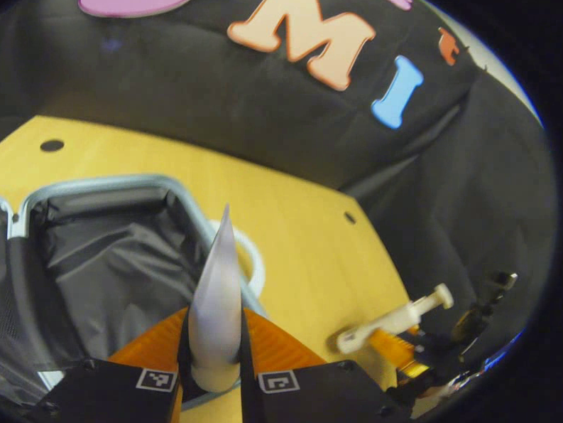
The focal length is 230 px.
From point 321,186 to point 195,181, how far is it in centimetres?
51.4

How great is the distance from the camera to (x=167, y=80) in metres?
0.354

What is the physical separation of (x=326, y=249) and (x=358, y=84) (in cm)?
50.3

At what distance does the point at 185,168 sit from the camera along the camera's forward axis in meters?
0.447

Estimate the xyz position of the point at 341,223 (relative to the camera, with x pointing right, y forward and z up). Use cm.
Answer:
(19.8, 72.0, -4.2)

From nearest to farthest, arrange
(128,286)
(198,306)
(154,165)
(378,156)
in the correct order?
1. (198,306)
2. (128,286)
3. (154,165)
4. (378,156)

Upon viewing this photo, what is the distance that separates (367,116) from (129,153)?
64.6 centimetres

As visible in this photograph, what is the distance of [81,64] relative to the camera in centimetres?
22.8

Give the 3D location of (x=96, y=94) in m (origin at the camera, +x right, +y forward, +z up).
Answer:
(-0.371, 0.306, 0.303)

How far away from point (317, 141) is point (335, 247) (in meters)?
0.331

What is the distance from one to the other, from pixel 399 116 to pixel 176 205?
740 mm

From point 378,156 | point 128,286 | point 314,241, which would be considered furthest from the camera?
point 378,156

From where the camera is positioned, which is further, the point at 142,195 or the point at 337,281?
the point at 337,281

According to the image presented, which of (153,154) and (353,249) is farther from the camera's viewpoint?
(353,249)

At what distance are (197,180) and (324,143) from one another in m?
0.390

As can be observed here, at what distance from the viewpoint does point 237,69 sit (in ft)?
1.270

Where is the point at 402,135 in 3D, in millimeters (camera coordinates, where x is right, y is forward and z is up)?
(461, 702, 301)

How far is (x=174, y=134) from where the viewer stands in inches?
18.45

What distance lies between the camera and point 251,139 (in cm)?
55.1

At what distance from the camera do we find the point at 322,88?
0.489m

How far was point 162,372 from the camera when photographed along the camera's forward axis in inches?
2.02

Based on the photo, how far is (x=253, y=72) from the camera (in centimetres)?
40.5

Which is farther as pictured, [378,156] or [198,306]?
[378,156]
